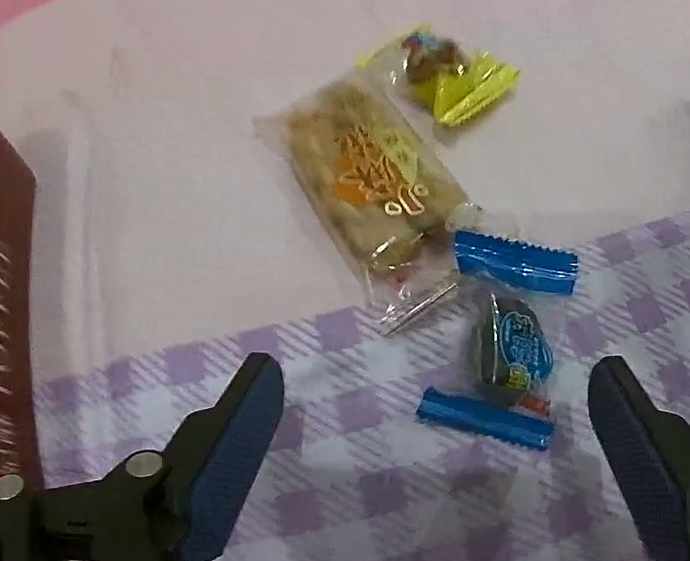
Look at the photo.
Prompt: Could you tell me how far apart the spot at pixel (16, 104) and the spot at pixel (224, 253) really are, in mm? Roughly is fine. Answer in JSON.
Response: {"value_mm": 165}

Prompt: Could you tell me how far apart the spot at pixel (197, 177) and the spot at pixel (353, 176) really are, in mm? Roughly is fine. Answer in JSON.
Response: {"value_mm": 66}

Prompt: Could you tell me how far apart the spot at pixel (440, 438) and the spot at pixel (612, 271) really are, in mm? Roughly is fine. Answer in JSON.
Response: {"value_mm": 83}

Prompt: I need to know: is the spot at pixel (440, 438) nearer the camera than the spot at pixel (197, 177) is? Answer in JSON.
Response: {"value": true}

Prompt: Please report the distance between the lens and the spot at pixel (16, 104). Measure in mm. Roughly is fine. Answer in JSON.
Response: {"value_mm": 223}

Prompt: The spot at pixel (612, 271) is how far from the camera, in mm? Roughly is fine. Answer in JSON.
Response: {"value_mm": 162}

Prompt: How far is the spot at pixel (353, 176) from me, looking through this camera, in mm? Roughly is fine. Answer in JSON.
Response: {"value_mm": 166}

